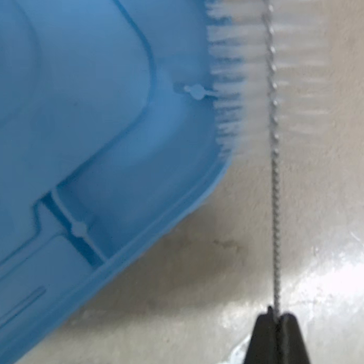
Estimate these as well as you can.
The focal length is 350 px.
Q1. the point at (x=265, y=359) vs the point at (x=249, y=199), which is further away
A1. point at (x=249, y=199)

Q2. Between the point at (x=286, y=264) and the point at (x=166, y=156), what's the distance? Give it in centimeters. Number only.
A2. 5.2

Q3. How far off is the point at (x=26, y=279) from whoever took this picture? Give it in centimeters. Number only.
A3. 12.1

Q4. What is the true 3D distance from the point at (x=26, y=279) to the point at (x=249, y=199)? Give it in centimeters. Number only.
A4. 6.7

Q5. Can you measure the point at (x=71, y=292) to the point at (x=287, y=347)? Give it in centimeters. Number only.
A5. 6.4

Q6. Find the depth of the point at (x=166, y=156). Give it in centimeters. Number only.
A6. 11.0

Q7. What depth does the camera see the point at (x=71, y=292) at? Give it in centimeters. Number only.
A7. 11.6

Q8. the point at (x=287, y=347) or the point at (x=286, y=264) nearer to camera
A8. point at (x=287, y=347)

